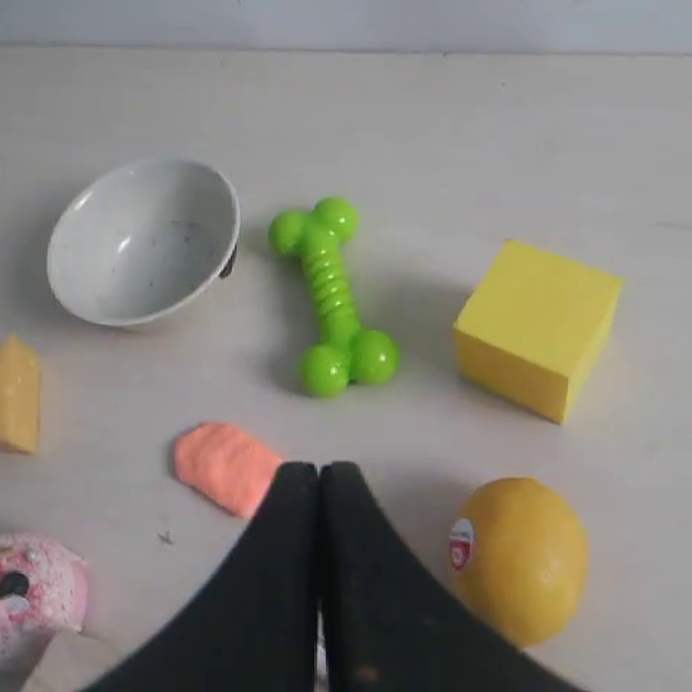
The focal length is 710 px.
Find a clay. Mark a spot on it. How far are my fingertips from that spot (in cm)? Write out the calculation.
Where the fingertips would meet: pixel (321, 517), depth ≈ 12.0 cm
Clay: pixel (224, 464), depth ≈ 39.6 cm
Forward = object depth − fingertip depth = 39.6 − 12.0 = 27.6 cm
Right of the fingertips ≈ -5.1 cm
Down from the fingertips ≈ 4.8 cm
Straight-line distance = √(forward² + right² + down²) = √(27.6² + (-5.1)² + 4.8²) = 28.5 cm
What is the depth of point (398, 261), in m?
0.454
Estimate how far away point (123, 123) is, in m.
0.577
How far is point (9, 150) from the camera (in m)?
0.591
